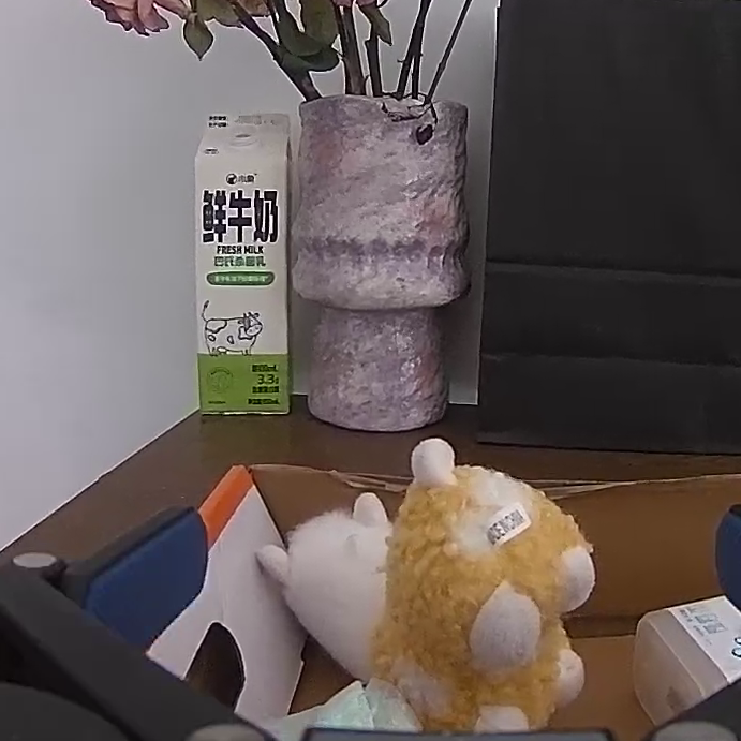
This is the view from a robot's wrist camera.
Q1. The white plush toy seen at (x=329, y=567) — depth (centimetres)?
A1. 27.0

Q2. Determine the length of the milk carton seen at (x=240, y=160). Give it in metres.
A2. 0.233

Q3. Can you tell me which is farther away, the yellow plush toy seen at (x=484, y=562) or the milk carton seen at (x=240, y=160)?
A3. milk carton

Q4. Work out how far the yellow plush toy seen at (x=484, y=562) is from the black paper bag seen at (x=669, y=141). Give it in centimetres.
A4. 40.7

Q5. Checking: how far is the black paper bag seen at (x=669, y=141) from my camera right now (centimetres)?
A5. 53.7

